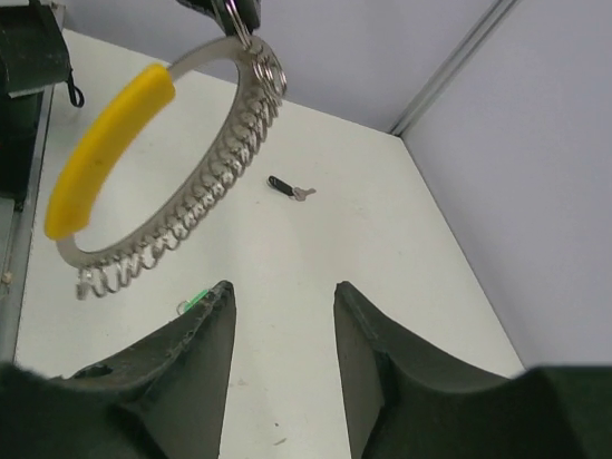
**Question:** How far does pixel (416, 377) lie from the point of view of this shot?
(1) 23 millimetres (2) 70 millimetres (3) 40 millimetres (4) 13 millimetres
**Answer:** 2

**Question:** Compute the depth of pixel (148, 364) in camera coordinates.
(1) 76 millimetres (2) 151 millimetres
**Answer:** 1

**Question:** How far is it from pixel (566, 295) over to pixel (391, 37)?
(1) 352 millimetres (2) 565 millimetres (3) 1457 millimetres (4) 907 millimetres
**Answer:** 2

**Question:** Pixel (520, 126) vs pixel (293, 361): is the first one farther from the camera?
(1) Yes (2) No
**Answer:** 1

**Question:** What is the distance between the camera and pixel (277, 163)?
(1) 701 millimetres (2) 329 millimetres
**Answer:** 1

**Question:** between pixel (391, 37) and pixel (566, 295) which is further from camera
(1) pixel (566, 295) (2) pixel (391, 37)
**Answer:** 2

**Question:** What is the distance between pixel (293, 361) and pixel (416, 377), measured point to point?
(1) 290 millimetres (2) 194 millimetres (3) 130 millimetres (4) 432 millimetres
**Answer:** 4

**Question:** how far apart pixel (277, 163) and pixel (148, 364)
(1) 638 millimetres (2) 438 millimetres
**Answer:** 1

